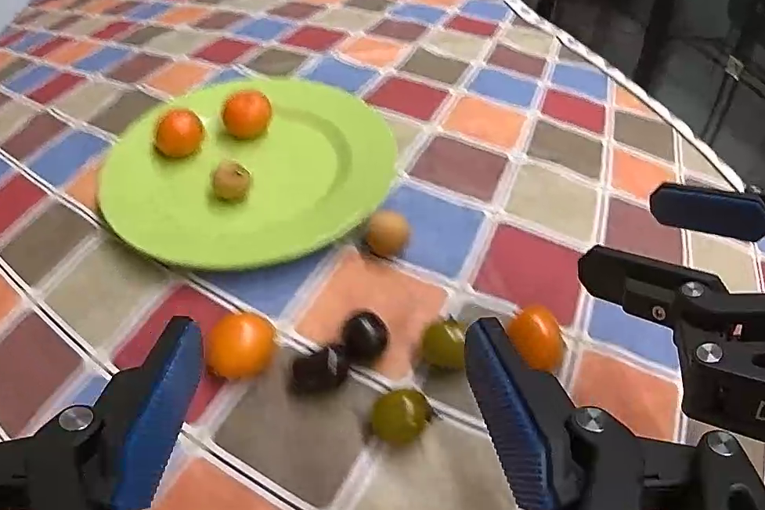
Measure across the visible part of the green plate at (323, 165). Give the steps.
Real size ≈ 20.9 cm
Edges: (98, 195), (396, 152)
Apparent size = √((396 - 98)² + (195 - 152)²) = 301 px
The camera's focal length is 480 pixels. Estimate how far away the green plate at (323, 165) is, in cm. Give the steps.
Depth = focal length × real size / apparent size = 480 × 20.9 / 301 = 33.3 cm
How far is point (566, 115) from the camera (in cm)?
40.8
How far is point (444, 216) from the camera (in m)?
0.310
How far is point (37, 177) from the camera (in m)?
0.354
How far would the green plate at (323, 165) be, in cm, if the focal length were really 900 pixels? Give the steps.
Depth = focal length × real size / apparent size = 900 × 20.9 / 301 = 62.5 cm
